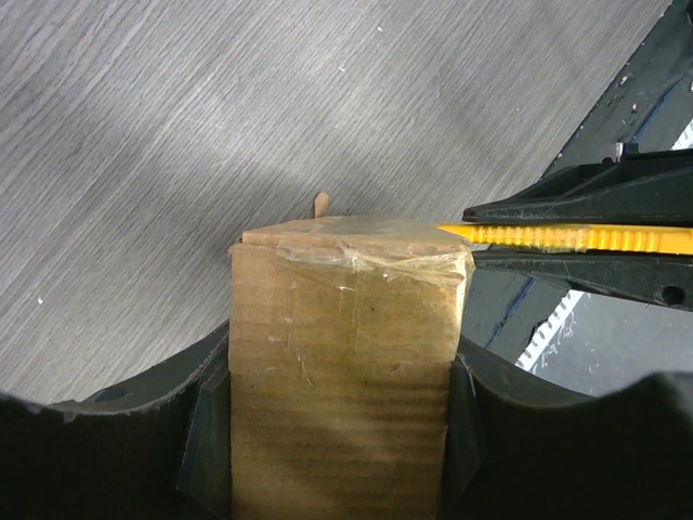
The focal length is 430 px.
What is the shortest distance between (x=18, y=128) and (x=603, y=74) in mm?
399

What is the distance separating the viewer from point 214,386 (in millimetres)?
86

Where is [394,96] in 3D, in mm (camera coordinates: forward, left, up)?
(267, -30, 104)

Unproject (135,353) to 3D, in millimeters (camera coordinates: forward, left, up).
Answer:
(237, 119, -51)

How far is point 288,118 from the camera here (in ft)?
0.795

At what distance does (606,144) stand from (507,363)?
349 mm

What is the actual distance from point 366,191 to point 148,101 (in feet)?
0.437

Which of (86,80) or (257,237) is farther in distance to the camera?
(86,80)

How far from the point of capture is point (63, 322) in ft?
0.715

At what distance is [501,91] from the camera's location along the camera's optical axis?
0.990 feet

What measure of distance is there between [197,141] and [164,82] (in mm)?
32

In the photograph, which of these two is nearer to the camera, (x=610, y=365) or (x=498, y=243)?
(x=498, y=243)

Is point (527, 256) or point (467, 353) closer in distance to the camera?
point (467, 353)

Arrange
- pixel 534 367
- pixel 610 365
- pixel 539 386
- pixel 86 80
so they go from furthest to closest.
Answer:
pixel 610 365, pixel 534 367, pixel 86 80, pixel 539 386

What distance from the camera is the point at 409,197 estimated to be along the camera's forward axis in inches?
11.42

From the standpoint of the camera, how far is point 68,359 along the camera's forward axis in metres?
0.223

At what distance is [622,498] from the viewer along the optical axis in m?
0.040

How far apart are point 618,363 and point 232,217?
1.428 ft

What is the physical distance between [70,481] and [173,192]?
0.659 feet

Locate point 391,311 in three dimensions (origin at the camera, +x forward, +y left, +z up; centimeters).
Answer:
(9.5, -1.0, -1.1)

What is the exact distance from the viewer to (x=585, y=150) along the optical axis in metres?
0.353

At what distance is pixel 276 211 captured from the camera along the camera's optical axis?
252mm

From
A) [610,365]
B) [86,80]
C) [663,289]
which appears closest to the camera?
[663,289]
